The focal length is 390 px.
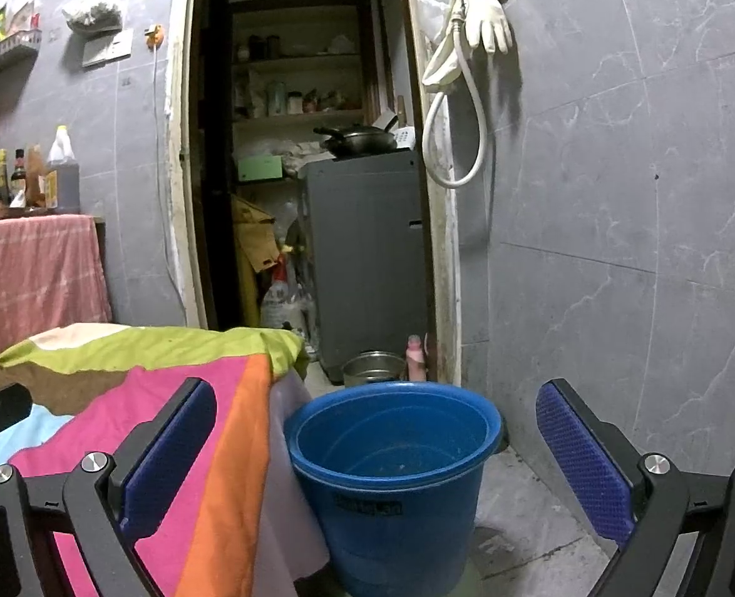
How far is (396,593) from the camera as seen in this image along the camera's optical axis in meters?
0.414

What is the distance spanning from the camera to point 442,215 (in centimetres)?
103.0

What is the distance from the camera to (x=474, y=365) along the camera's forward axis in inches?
44.37

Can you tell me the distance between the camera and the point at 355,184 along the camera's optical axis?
4.330ft

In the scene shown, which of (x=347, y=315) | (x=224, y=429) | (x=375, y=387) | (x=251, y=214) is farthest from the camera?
(x=251, y=214)

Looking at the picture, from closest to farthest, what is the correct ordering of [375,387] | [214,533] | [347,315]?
1. [214,533]
2. [375,387]
3. [347,315]

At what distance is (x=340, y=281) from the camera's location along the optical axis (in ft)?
4.525

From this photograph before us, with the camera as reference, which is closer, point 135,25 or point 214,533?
point 214,533

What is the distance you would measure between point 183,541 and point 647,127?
71.2 centimetres

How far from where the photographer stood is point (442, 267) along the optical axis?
1.069 m

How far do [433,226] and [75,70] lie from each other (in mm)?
1190

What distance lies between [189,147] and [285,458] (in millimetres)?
889

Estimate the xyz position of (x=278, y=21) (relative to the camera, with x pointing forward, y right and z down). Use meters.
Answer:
(1.904, -0.569, -1.716)

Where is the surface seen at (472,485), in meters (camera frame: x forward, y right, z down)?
(0.383, 0.116, 0.210)

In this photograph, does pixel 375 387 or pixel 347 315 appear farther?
pixel 347 315

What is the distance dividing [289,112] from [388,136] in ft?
2.829

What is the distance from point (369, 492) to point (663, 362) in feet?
1.529

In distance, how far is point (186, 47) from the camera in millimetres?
825

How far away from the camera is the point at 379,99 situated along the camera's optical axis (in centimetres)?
202.4

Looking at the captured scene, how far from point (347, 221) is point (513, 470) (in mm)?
970

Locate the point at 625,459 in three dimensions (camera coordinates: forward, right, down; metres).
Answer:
(0.069, 0.059, 0.039)

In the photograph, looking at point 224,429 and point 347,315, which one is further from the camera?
point 347,315

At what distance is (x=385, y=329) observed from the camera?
1.448m
